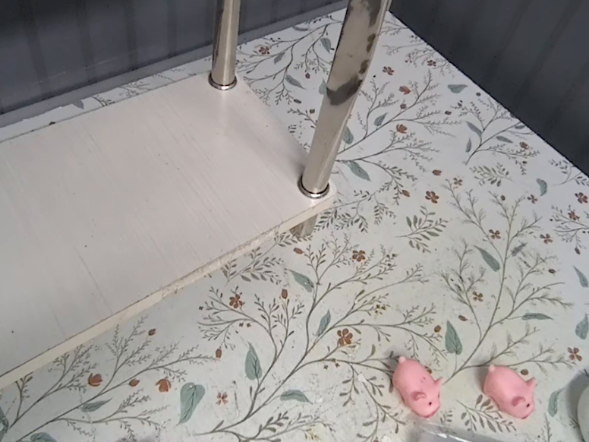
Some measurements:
Between the spot at pixel column 103, row 344 and the spot at pixel column 448, row 307, the one lying at greater depth is the spot at pixel column 448, row 307.
When the spot at pixel column 588, row 241 and the spot at pixel column 185, row 352 are compared by distance to the camera, the closer is the spot at pixel column 185, row 352.
The estimated depth of the spot at pixel column 55, row 273 from the camera is 391 mm.
The camera depth at the spot at pixel column 316, row 38 is 739 mm.
The 3D distance between the spot at pixel column 103, row 344 and the spot at pixel column 55, row 273 comes to 77 mm.
From the viewpoint of this photo, the spot at pixel column 166, row 39 is 669 mm away.
